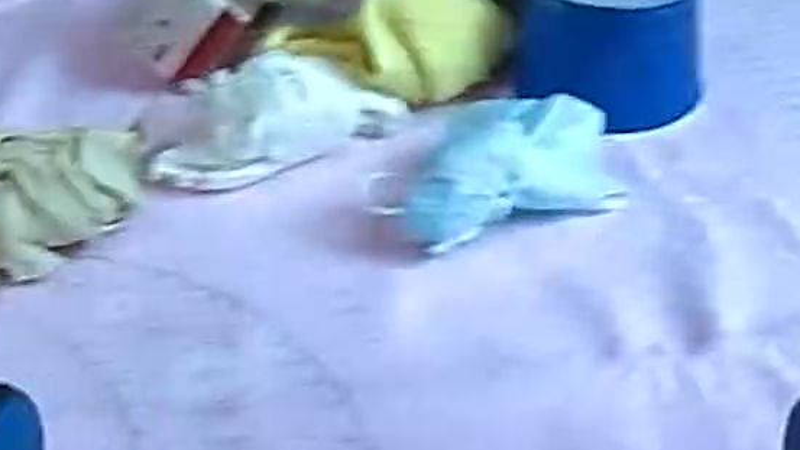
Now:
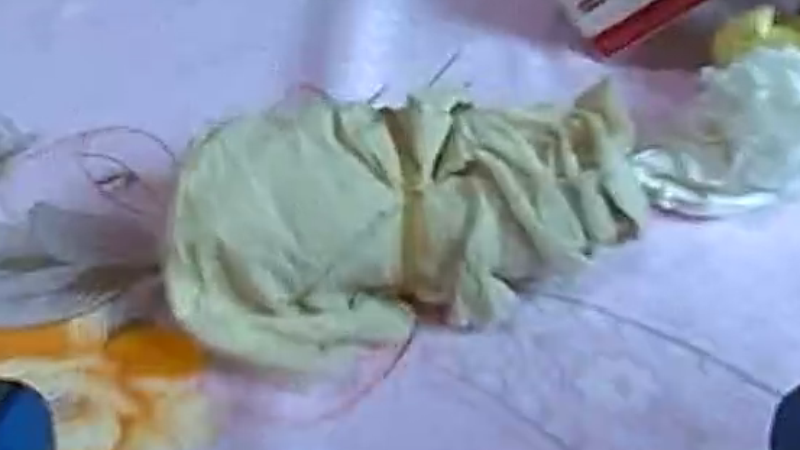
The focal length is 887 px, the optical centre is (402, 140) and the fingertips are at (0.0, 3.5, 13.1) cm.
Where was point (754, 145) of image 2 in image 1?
[228, 129]
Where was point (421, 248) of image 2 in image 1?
out of view
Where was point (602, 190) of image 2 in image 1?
[86, 175]
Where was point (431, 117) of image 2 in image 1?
out of view
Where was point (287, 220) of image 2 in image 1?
out of view
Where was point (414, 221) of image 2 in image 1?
out of view
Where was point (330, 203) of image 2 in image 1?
out of view
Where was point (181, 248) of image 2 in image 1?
out of view
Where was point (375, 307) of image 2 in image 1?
out of view
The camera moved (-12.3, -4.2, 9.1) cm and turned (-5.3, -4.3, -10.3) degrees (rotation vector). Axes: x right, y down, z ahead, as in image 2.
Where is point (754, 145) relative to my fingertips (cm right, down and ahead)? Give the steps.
Match in image 1: (228, 129)
Lens distortion: large, but it mostly cancels out here
Without the rotation = (228, 129) rotated by (5.3, 4.3, 10.3) degrees = (307, 23)
Parallax in x = 307 − 754 = -447 px
Pixels from centre = 307 − 402 = -95 px
Depth = (focal length × move right − pixels from centre × move ahead) ÷ parallax = (887 × (-12.3) − (-95) × 9.1) ÷ (-447) = (-10910.1 − (-864.5)) ÷ (-447) = -10045.6 ÷ (-447) = 22.5 cm
Right of the camera ≈ 9.4 cm
Down from the camera ≈ 0.1 cm
From the fingertips = (right, down, depth) − fingertips = (9.4, 0.1, 22.5) − (0.0, 3.5, 13.1) = (9.4, -3.4, 9.4) cm
Would the fingertips close on that exact spot? no
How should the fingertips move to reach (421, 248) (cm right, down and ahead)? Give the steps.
Match in image 1: out of view, so can't triangulate
Estimated depth ≈ 18.6 cm
Right of the camera = (x − centre x) × depth ÷ focal length = (421 − 402) × 18.6 ÷ 887 = 0.4 cm
Down from the camera = (y − centre y) × depth ÷ focal length = (248 − 140) × 18.6 ÷ 887 = 2.3 cm
From the fingertips = (right, down, depth) − fingertips = (0.4, 2.3, 18.6) − (0.0, 3.5, 13.1) = (0.4, -1.2, 5.5) cm
Would the fingertips close on that exact spot? no
